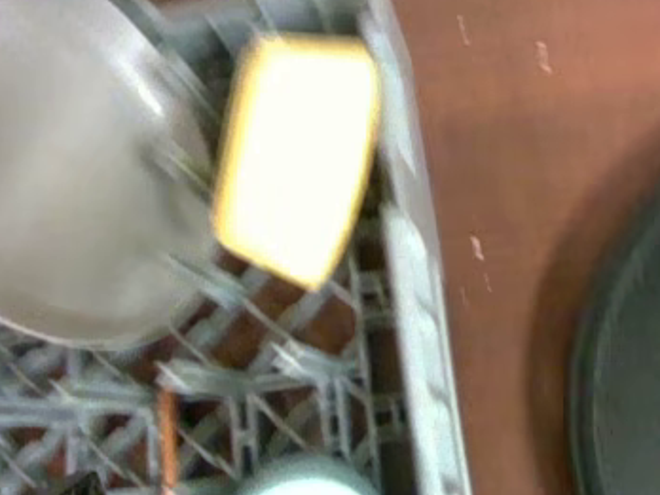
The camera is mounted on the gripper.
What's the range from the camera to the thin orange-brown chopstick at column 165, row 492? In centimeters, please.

Relative to the camera, the thin orange-brown chopstick at column 165, row 492 sits at a depth of 33.5 cm.

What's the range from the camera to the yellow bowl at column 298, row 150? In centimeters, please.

Relative to the camera, the yellow bowl at column 298, row 150 sits at a depth of 26.7 cm.

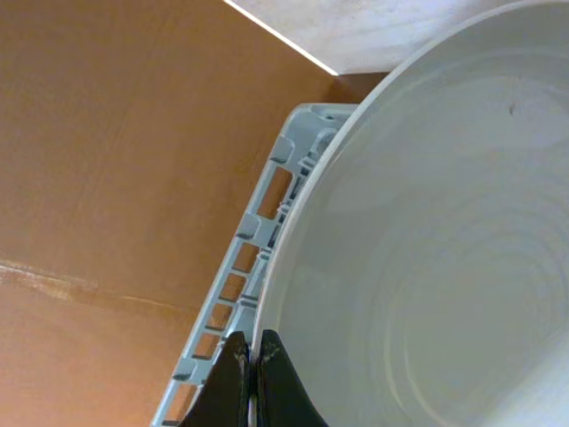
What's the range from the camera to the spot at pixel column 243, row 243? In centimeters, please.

Relative to the camera, the spot at pixel column 243, row 243 sits at a depth of 44.6 cm.

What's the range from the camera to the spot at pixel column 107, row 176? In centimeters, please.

Relative to the camera, the spot at pixel column 107, row 176 sits at a depth of 46.6 cm.

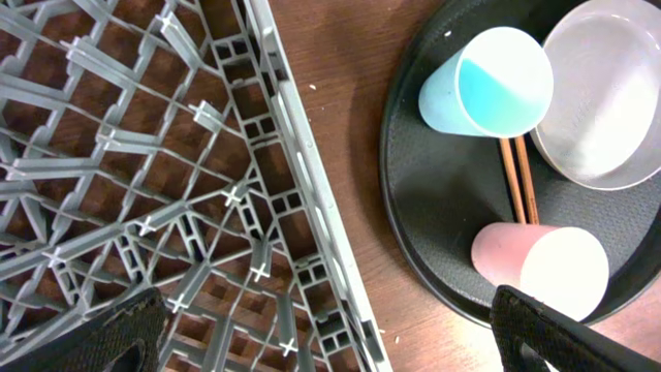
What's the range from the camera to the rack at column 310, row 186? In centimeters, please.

Relative to the camera, the rack at column 310, row 186 sits at a depth of 22.6 cm.

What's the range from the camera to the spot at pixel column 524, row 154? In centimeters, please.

Relative to the camera, the spot at pixel column 524, row 154 sits at a depth of 33.2 cm.

